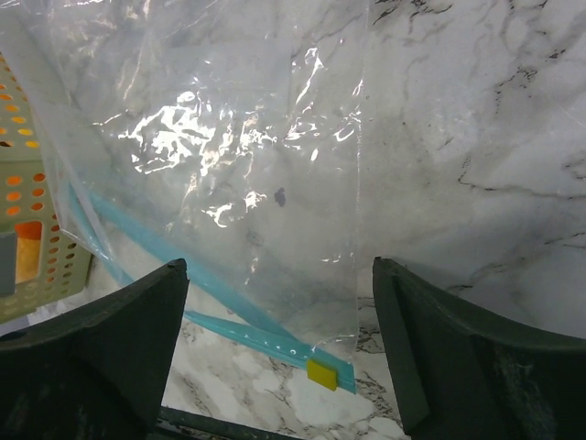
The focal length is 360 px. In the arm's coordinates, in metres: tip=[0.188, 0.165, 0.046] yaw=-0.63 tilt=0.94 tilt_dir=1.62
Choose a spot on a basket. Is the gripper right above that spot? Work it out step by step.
Basket: at (25, 197)
Going straight down, the gripper lands at: (330, 252)
Gap right in the image: about -0.219 m
Gap up in the image: about 0.020 m
Image right, in the arm's axes = (cos(yaw), sin(yaw)) = (cos(-0.63), sin(-0.63)) = (0.808, -0.589)
Image up, in the arm's axes = (-sin(yaw), cos(yaw)) = (0.589, 0.808)
Move = gap right * image right + gap up * image up = -0.219 * (0.808, -0.589) + 0.020 * (0.589, 0.808) = (-0.165, 0.145) m
New position = tip + move = (0.188, 0.165) + (-0.165, 0.145) = (0.023, 0.310) m
Distance to move = sqrt((-0.165)^2 + 0.145^2) = 0.220 m
Lined up (within 0.02 m)? 0.220 >= 0.02, so no
